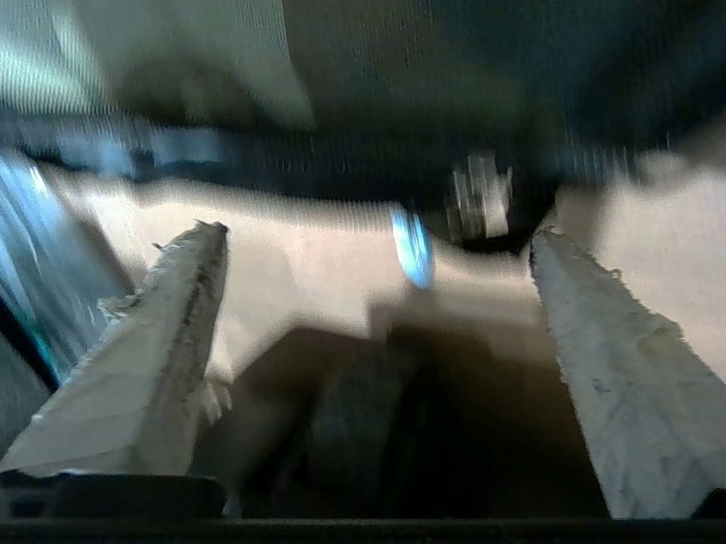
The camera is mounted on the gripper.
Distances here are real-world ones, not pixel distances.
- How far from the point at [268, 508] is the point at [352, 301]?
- My estimate is 0.172 metres.
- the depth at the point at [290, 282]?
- Approximately 0.430 metres.
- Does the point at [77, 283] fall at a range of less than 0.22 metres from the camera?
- No
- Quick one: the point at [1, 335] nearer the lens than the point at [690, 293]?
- No
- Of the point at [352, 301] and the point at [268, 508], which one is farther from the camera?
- The point at [352, 301] is the more distant one.
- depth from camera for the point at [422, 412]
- About 0.337 metres from the camera.
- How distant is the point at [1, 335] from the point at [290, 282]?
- Approximately 0.361 metres.
